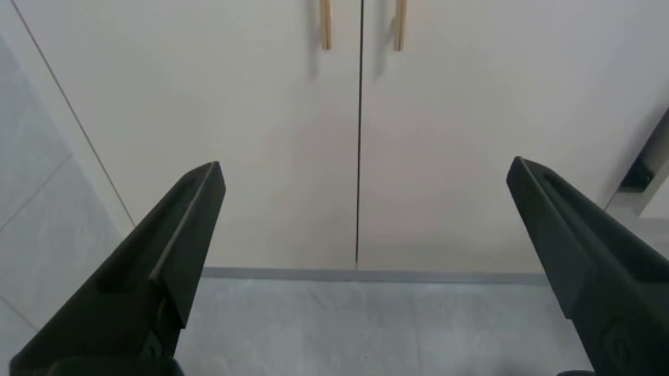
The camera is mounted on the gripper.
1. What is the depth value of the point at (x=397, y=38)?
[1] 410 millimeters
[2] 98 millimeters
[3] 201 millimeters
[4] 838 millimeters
1
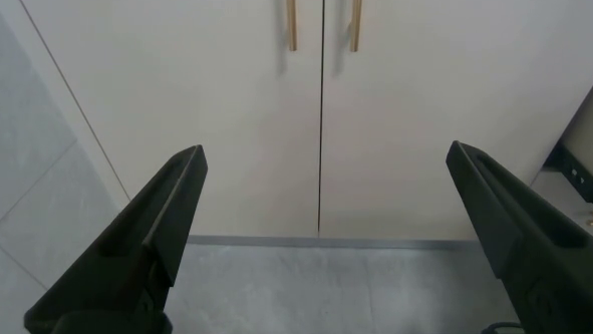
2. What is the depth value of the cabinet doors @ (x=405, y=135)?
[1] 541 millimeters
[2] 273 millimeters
1
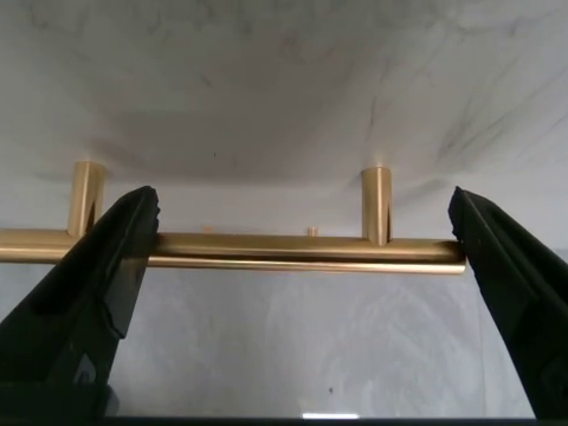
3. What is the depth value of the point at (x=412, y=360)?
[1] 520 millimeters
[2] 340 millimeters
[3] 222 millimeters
1
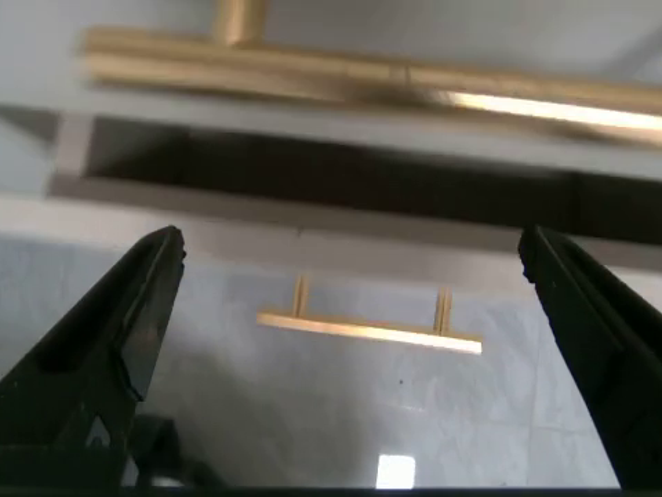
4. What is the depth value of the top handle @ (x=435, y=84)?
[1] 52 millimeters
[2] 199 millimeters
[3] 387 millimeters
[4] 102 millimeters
4
